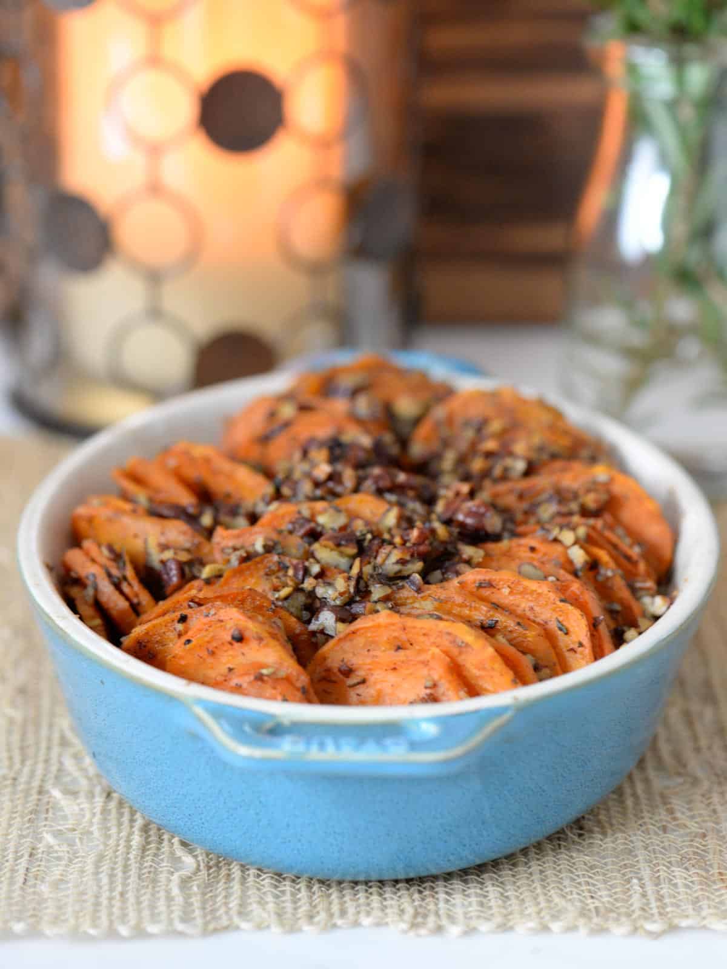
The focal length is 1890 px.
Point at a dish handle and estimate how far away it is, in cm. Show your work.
Location: (350, 740)
Opposite edges: (196, 726), (492, 737)
Apparent size = √((492 − 196)² + (737 − 726)²) = 296 px
Actual size ≈ 7.6 cm
Depth = focal length × actual size / apparent size = 1890 × 7.6 / 296 = 48.5 cm
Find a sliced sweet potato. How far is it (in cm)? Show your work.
Location: (407, 662)
Opposite edges: (310, 664), (502, 662)
Apparent size = √((502 − 310)² + (664 − 662)²) = 192 px
Actual size ≈ 5.1 cm
Depth = focal length × actual size / apparent size = 1890 × 5.1 / 192 = 50.2 cm
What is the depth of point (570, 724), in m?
0.508
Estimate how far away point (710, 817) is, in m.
0.556
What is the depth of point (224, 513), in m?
0.583
